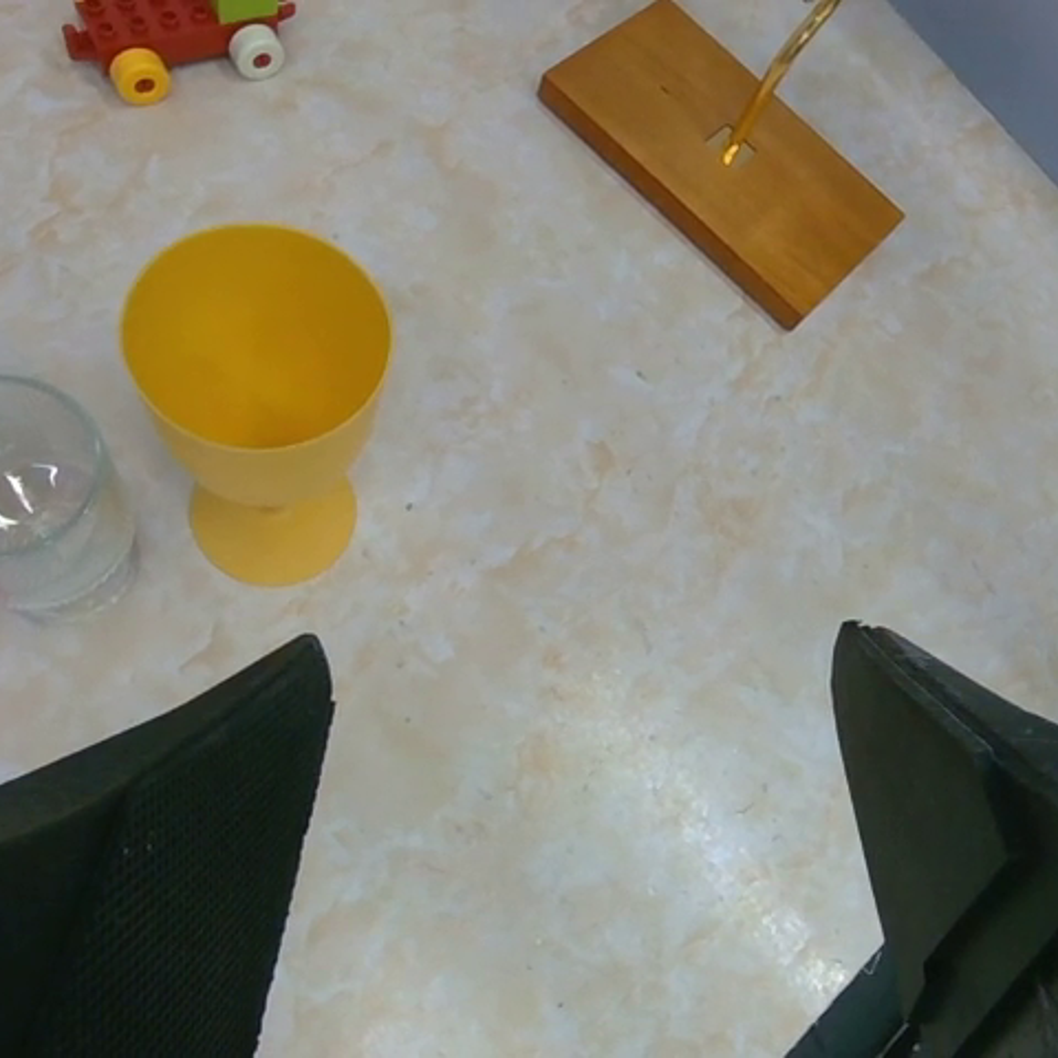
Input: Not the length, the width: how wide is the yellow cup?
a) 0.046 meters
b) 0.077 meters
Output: b
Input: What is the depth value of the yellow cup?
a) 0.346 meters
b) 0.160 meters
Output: a
